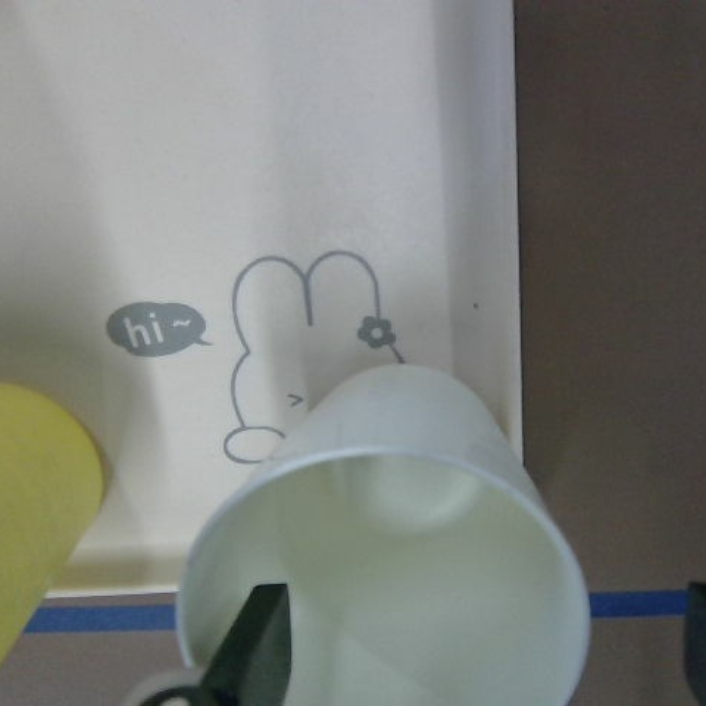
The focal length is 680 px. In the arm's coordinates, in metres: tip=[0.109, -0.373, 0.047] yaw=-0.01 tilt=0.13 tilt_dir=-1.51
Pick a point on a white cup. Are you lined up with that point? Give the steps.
White cup: at (403, 525)
Where the gripper would land: (492, 579)
Error right in the picture ~ -0.025 m
Error up in the picture ~ -0.010 m (measured in the arm's xy plane; from this camera angle, the point appears above the landing spot)
Picture right, in the arm's axes = (cos(yaw), sin(yaw)) = (cos(-0.01), sin(-0.01)) = (1.000, -0.010)
Picture up, in the arm's axes = (-sin(yaw), cos(yaw)) = (0.010, 1.000)
Move = error right * picture right + error up * picture up = -0.025 * (1.000, -0.010) + (-0.010) * (0.010, 1.000) = (-0.025, -0.010) m
New position = tip + move = (0.109, -0.373) + (-0.025, -0.010) = (0.084, -0.383) m
Length of the move = sqrt((-0.025)**2 + (-0.010)**2) = 0.027 m
Lined up (within 0.02 m)? 0.027 >= 0.02, so no
